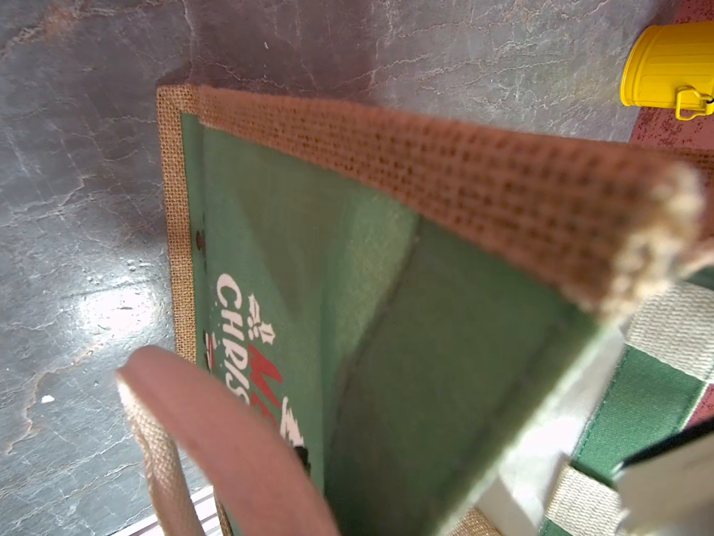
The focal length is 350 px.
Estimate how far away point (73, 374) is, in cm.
23.4
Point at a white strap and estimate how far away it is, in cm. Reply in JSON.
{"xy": [692, 324], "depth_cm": 15.3}
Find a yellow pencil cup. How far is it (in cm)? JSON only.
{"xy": [685, 66], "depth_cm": 41.4}
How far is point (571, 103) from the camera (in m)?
0.43
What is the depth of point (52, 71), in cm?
17.7
